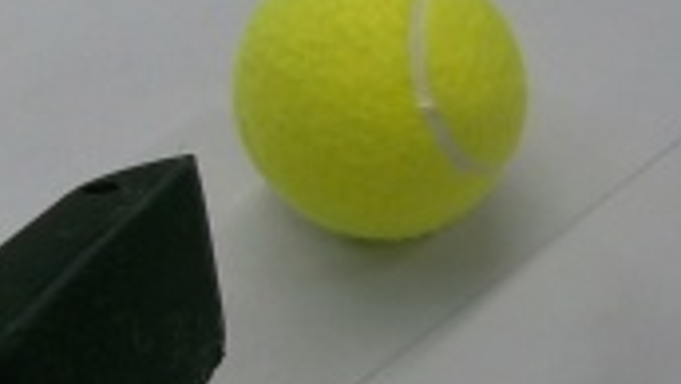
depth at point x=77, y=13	30 cm
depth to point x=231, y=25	29 cm
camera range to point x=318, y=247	22 cm
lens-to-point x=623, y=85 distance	25 cm
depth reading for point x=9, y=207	24 cm
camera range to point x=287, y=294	21 cm
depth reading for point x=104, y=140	26 cm
